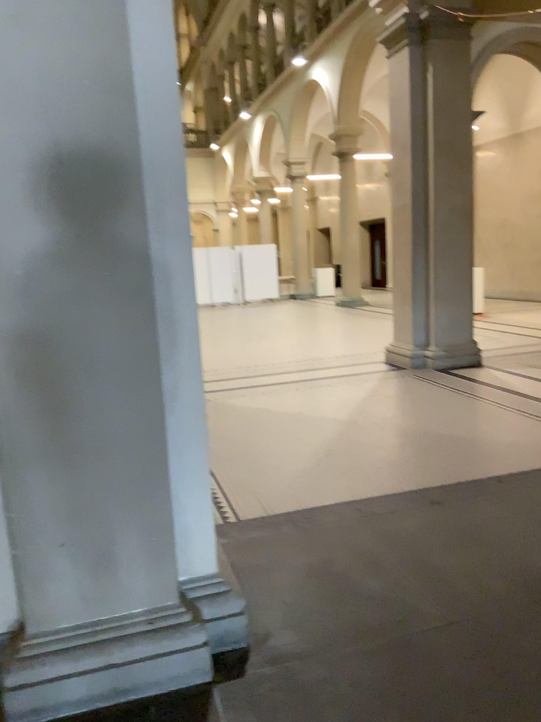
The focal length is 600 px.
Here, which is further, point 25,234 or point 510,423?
point 510,423

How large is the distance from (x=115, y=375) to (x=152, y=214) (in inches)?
23.2

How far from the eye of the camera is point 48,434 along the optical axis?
2.04 m

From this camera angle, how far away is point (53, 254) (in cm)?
197

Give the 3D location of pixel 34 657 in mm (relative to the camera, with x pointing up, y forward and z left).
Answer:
(-1061, 2094, 822)

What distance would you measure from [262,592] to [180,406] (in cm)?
106

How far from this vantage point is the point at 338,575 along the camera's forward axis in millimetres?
2891

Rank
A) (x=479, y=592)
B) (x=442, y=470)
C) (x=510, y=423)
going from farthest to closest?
(x=510, y=423) → (x=442, y=470) → (x=479, y=592)

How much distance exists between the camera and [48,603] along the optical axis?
6.98ft

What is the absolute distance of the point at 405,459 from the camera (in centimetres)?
438

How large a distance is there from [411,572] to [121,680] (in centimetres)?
142

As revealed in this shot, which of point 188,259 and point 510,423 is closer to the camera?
point 188,259

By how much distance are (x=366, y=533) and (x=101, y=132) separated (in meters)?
2.43

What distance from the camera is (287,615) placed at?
2602 millimetres

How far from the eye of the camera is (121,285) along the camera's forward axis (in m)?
2.05

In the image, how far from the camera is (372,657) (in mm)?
2303

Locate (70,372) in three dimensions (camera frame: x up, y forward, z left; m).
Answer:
(-0.07, 2.04, 0.67)

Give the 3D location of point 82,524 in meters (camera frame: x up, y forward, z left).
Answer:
(-0.61, 2.12, 0.66)

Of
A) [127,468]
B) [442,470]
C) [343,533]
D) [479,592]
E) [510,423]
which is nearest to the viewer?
[127,468]

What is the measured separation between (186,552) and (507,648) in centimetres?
129

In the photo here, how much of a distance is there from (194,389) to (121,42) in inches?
49.1

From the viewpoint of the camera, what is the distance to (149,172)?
2.12 m

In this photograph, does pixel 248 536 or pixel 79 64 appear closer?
pixel 79 64
